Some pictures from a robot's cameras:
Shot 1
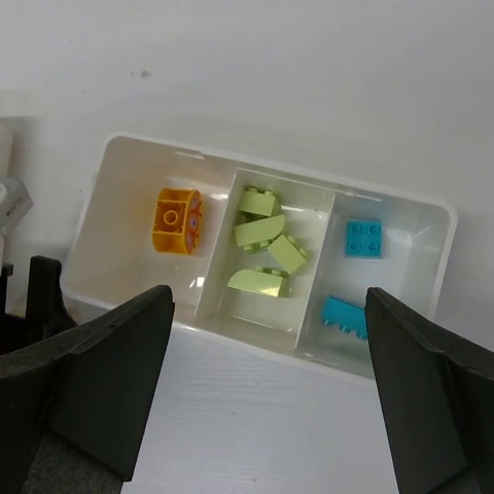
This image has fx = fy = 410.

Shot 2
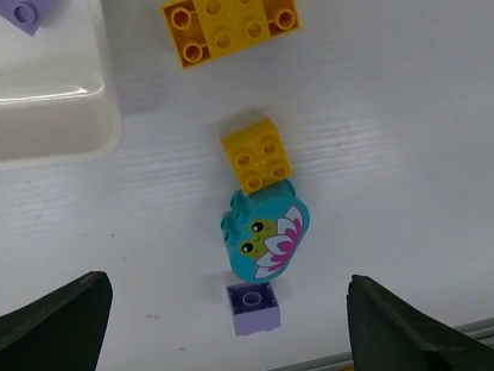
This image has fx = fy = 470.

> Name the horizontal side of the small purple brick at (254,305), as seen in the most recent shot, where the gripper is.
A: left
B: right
A
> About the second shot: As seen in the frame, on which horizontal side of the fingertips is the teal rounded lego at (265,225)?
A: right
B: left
A
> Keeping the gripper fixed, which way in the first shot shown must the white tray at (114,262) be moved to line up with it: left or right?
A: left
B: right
B
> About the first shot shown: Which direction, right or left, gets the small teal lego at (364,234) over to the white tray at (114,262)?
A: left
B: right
A
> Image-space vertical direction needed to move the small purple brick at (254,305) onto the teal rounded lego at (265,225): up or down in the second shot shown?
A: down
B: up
B
